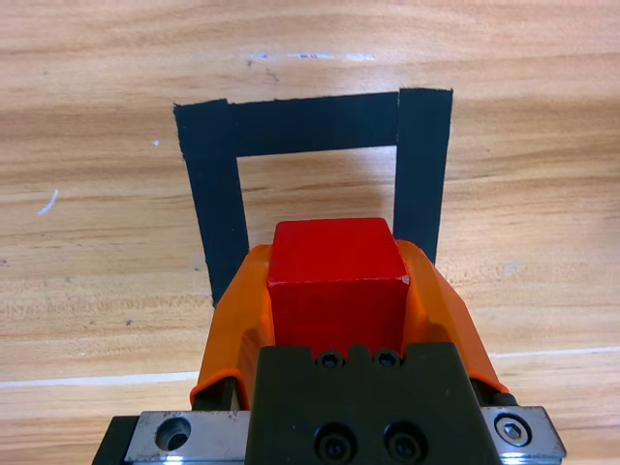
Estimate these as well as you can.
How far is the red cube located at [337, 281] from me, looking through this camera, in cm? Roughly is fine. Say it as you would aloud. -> eleven centimetres
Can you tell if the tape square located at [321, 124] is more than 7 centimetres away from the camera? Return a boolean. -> true
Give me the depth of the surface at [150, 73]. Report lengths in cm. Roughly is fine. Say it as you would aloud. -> thirteen centimetres
